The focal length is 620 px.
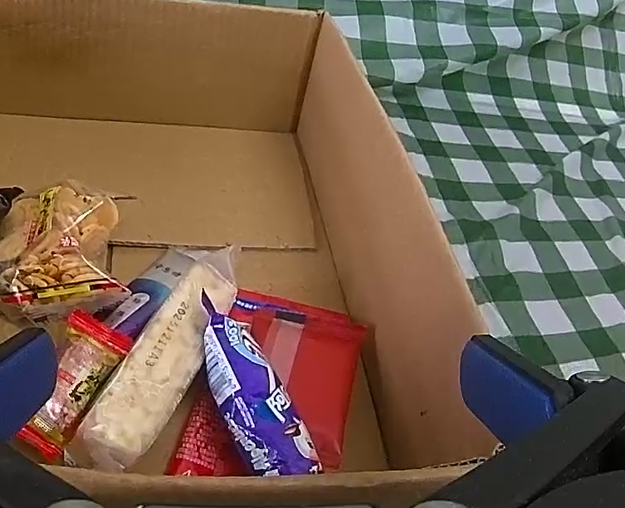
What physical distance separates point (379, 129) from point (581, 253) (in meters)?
0.262

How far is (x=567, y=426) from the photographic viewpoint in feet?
0.257

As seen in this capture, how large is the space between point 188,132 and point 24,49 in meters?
0.138

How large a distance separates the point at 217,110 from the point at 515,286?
257 millimetres

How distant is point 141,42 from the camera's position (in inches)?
15.89

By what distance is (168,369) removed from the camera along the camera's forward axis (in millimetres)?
247

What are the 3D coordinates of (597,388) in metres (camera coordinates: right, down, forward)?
(0.044, 0.022, 0.088)

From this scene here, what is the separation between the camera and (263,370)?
0.830 feet

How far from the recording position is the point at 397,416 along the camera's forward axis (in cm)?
27.4

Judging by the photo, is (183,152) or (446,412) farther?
(183,152)

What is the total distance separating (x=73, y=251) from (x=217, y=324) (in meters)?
0.089

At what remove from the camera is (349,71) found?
14.31 inches

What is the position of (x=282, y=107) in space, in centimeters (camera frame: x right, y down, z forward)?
(-2.2, -11.0, 46.0)

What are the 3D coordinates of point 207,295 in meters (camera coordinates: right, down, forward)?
(-0.047, 0.019, 0.277)

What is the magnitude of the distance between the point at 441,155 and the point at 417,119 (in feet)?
0.185

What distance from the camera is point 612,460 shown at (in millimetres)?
81

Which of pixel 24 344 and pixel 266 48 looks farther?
pixel 266 48

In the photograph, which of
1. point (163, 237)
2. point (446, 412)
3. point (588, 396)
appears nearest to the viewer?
point (588, 396)

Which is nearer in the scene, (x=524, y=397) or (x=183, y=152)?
(x=524, y=397)

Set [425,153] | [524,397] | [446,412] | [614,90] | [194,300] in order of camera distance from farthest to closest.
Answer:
1. [614,90]
2. [425,153]
3. [194,300]
4. [446,412]
5. [524,397]

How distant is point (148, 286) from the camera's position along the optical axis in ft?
1.065

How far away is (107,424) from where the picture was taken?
0.221m

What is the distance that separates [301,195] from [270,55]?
0.342 feet
